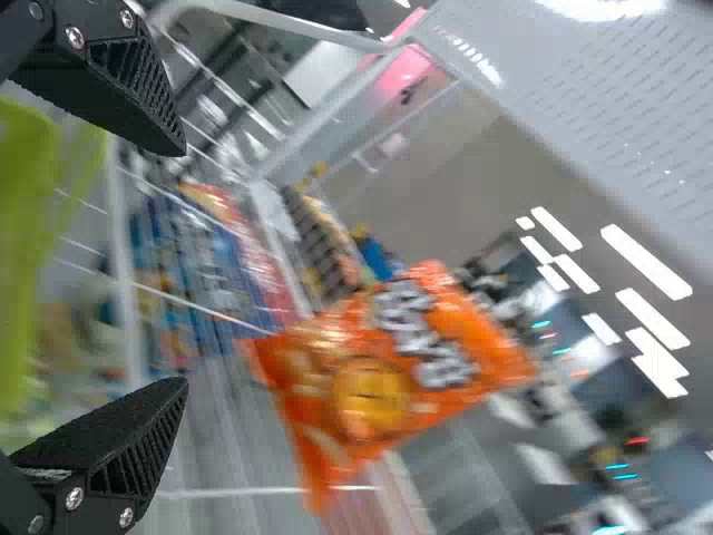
farther from camera (the spot at pixel (416, 155) vs the spot at pixel (244, 227)): the spot at pixel (416, 155)
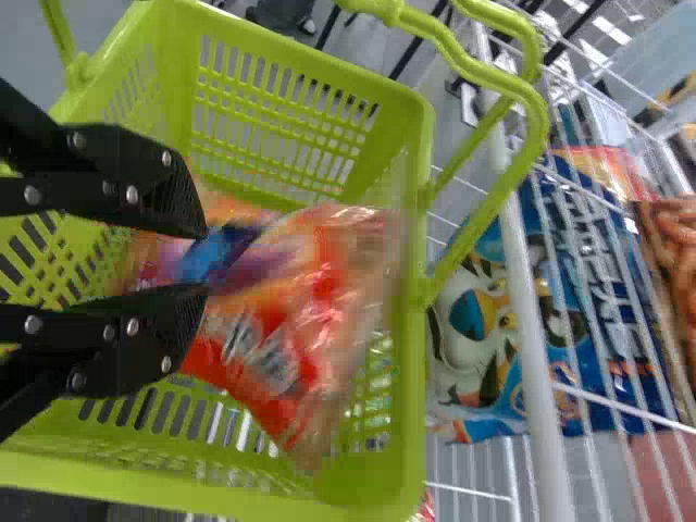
farther from camera (the spot at pixel (589, 183) vs the spot at pixel (586, 381)): the spot at pixel (589, 183)
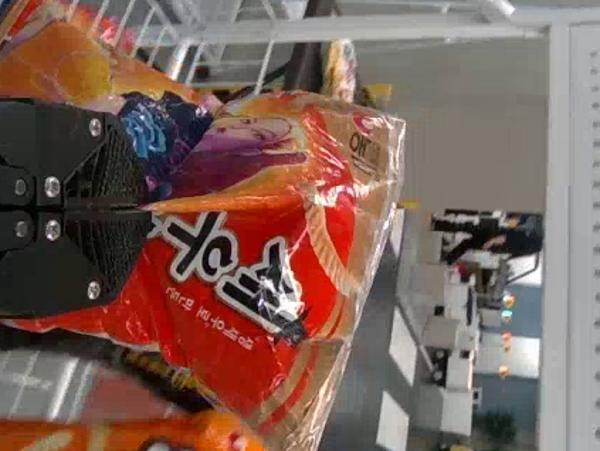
farther from camera (the spot at pixel (480, 160) vs the spot at pixel (311, 54)): the spot at pixel (480, 160)
